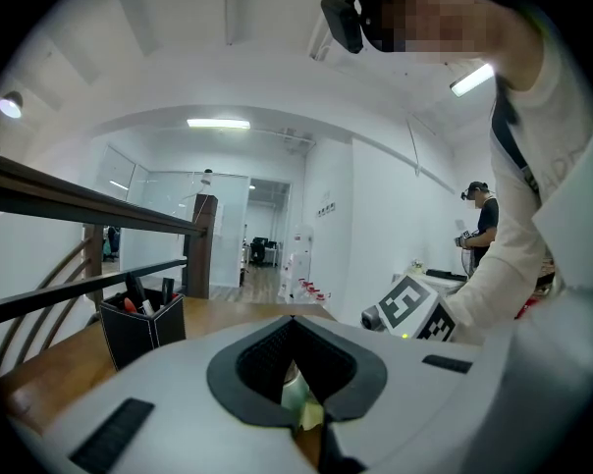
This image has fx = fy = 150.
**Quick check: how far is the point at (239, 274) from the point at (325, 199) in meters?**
About 2.40 metres

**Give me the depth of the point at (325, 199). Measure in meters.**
About 2.06 metres

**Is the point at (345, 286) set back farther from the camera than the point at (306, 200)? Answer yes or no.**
No

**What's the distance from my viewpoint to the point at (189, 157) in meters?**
About 2.78 metres

